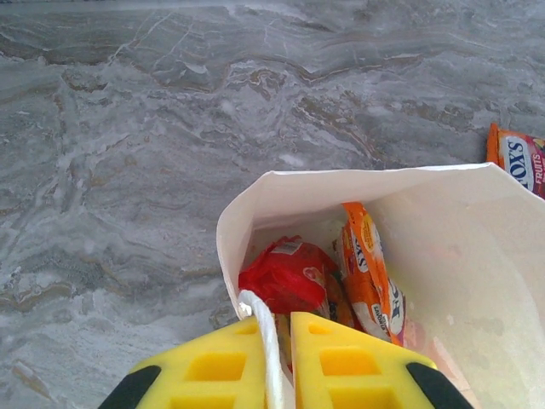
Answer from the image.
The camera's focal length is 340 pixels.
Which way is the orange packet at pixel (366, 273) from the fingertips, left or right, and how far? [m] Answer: Right: 0.069 metres.
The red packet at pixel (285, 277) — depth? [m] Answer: 0.285 metres.
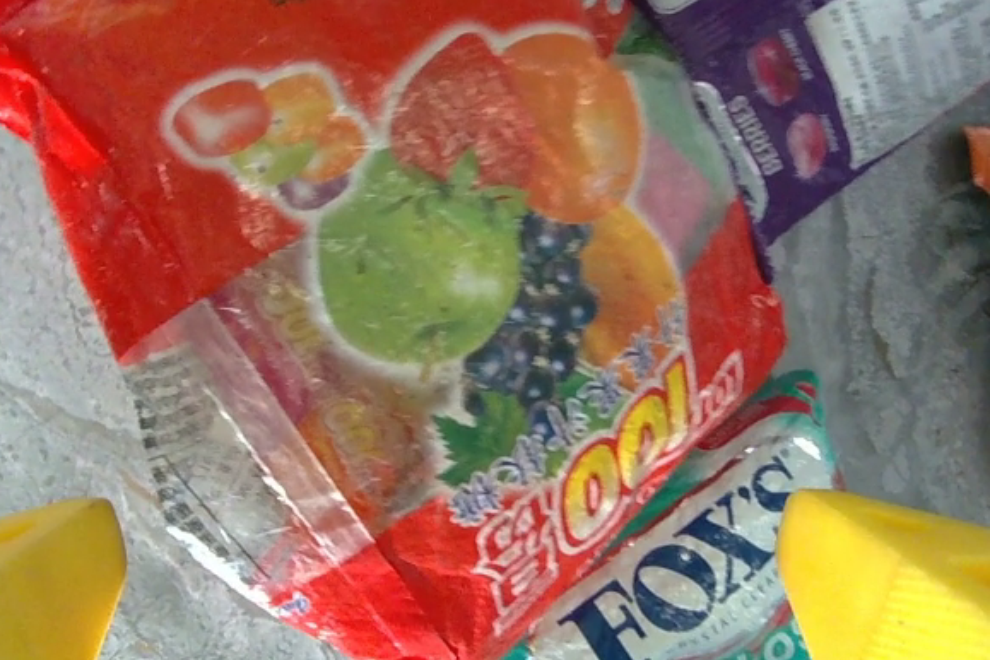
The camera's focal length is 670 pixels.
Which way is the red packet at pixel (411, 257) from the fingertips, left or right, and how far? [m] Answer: Left: 0.006 metres.
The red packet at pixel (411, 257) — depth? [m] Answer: 0.107 metres.
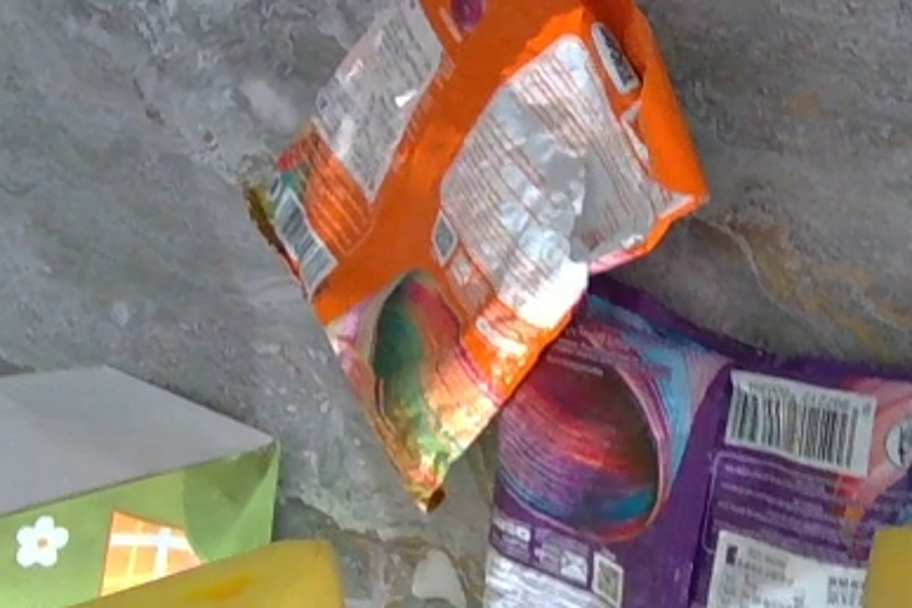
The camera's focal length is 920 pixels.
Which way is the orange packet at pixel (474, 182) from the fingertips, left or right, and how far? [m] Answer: Left: 0.032 metres.
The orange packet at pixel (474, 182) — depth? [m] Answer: 0.243 metres.
